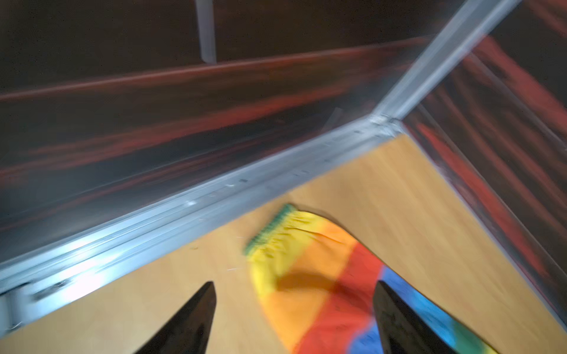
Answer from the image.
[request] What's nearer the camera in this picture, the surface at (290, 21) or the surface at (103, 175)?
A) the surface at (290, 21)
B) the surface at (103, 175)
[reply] A)
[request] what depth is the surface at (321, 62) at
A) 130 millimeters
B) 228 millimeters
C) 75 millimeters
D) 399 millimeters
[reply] B)
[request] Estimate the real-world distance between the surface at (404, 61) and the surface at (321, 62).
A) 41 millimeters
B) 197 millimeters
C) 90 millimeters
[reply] B)
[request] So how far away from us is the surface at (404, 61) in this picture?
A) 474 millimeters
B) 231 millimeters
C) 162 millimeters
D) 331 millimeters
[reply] D)
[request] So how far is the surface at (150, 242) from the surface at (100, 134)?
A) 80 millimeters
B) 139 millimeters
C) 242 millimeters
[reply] B)
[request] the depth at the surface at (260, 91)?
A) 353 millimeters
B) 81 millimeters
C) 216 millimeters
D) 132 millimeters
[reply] C)
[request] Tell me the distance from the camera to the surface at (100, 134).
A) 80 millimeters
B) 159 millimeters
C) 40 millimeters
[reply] B)
